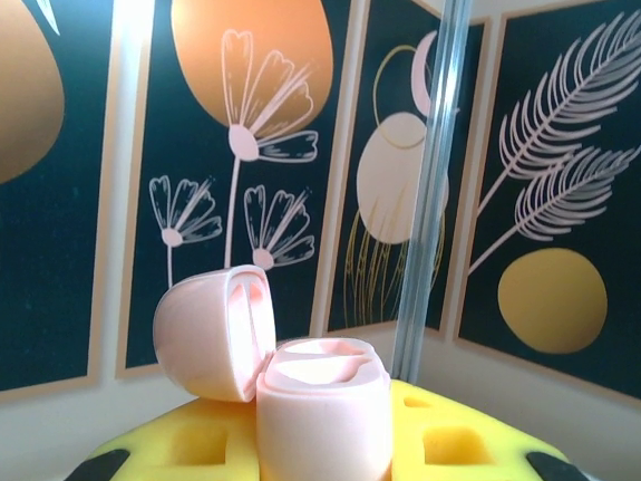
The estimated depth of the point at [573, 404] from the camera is 71.5 centimeters.
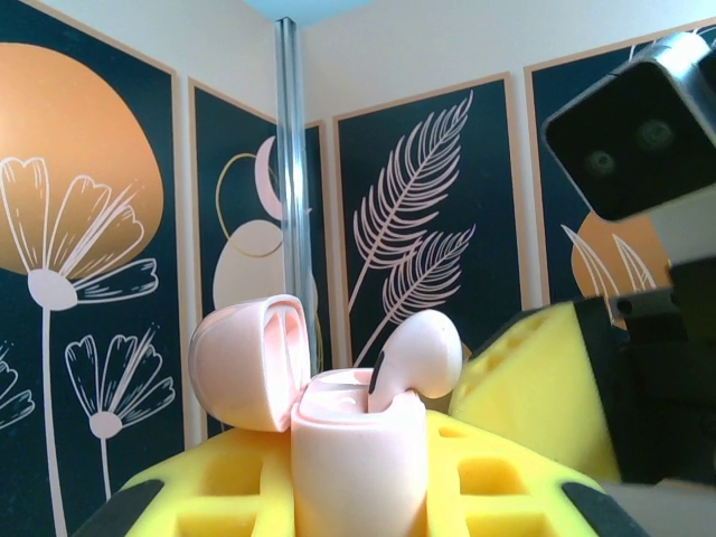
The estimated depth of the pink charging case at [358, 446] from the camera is 5.7 centimeters.
